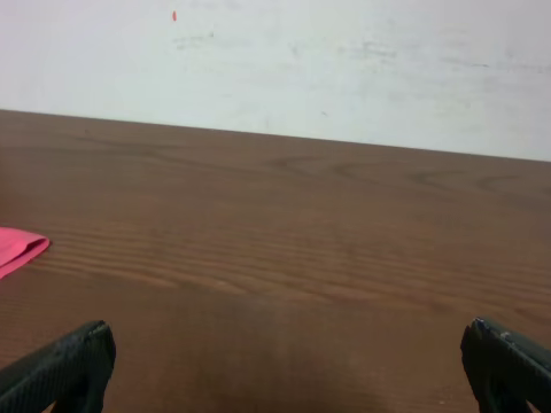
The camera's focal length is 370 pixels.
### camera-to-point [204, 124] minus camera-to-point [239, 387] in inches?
14.8 in

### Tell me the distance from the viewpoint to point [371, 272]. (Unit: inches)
14.1 in

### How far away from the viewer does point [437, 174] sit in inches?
21.1 in

